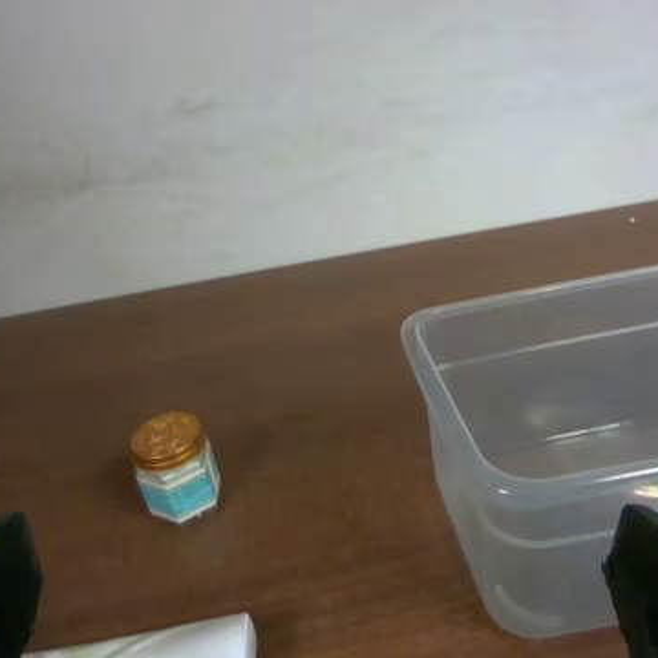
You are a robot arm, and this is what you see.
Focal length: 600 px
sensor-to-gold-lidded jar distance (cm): 31
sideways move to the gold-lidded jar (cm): left 8
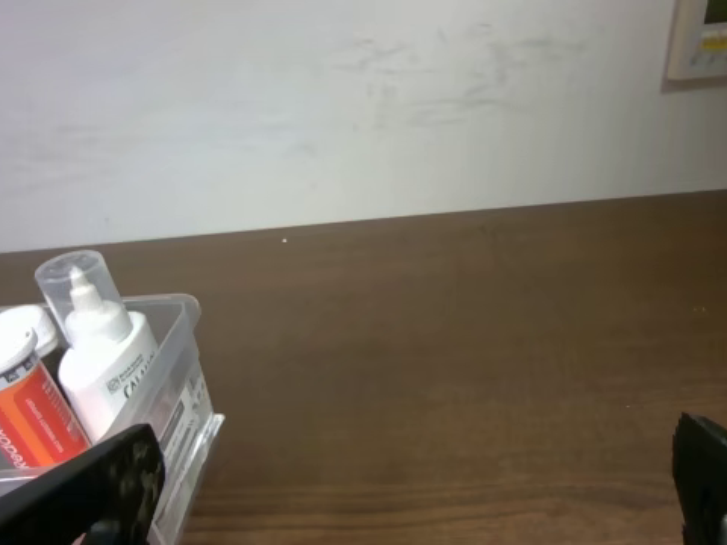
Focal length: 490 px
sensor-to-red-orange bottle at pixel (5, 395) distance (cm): 20
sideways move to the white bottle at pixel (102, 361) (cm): left 15
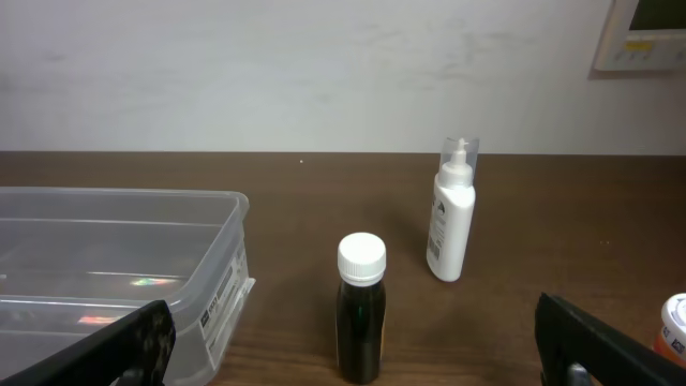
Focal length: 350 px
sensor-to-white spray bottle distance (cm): 30
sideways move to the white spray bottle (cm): right 10
